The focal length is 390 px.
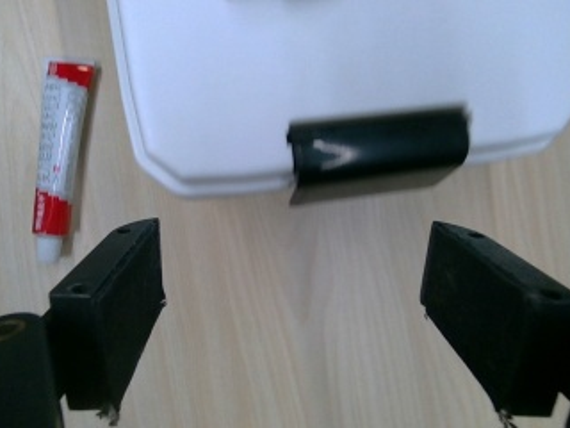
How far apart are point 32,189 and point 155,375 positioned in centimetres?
15.5

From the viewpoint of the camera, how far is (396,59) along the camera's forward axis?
0.472ft

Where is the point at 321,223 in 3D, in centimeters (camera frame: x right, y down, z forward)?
(2.6, 0.7, 29.1)

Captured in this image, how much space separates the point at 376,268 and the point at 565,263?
6.55 inches

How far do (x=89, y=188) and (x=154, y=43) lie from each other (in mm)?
161

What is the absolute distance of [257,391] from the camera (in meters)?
0.287

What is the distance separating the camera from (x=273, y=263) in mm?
285

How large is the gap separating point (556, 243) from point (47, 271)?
395 millimetres

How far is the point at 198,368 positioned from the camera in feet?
0.907

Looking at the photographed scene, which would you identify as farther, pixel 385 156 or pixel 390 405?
pixel 390 405

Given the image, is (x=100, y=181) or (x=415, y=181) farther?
(x=100, y=181)

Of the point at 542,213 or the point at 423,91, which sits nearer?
the point at 423,91

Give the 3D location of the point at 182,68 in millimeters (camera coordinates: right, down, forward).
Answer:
(-35, -50, 130)

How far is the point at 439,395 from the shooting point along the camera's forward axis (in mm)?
319

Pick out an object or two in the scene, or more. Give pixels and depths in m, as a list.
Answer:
- lid [341,72]: 0.140 m
- tube [59,156]: 0.234 m

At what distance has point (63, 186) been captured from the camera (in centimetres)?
23.5

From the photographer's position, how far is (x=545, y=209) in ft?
1.090

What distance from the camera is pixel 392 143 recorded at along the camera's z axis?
14.2cm
